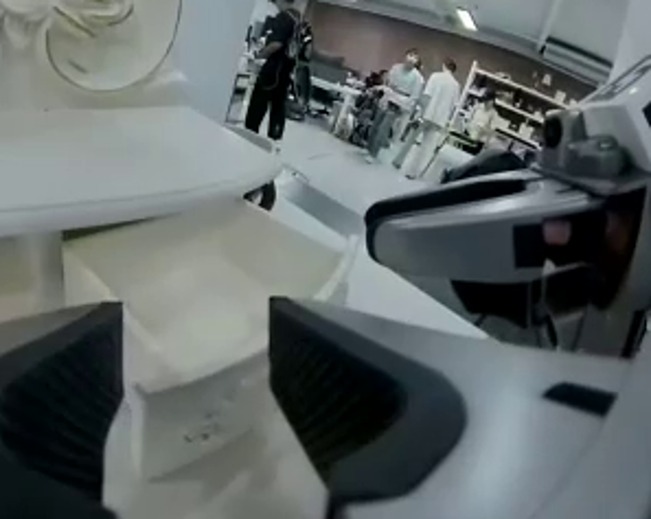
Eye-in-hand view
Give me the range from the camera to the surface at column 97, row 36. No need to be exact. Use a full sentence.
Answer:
The surface at column 97, row 36 lies at roughly 15 centimetres from the camera.
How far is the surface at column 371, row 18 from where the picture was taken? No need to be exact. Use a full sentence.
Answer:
The surface at column 371, row 18 has a depth from the camera of 447 centimetres.
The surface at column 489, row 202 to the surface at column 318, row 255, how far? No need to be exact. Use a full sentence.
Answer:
A string stretched from the surface at column 489, row 202 to the surface at column 318, row 255 would measure 11 centimetres.
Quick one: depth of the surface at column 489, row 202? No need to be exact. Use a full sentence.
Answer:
The surface at column 489, row 202 is at a depth of 15 centimetres.
